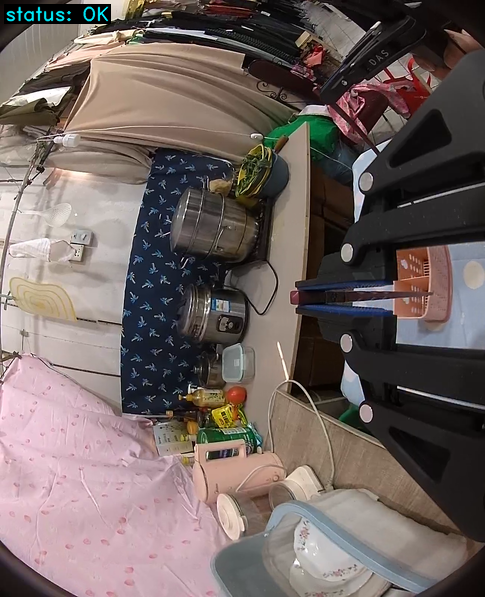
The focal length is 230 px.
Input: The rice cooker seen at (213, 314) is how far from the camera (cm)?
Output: approximately 88.1 centimetres
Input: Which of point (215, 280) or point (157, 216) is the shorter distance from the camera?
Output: point (157, 216)
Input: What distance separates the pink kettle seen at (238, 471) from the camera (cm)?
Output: approximately 49.3 centimetres
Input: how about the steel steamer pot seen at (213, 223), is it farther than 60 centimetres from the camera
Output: yes
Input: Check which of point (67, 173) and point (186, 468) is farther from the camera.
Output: point (67, 173)
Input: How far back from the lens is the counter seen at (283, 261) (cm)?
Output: approximately 78.9 centimetres
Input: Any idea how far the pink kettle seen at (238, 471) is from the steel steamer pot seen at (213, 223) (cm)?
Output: approximately 81.4 centimetres
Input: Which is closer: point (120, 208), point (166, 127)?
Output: point (166, 127)
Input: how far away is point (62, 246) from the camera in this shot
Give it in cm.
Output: approximately 75.6 centimetres
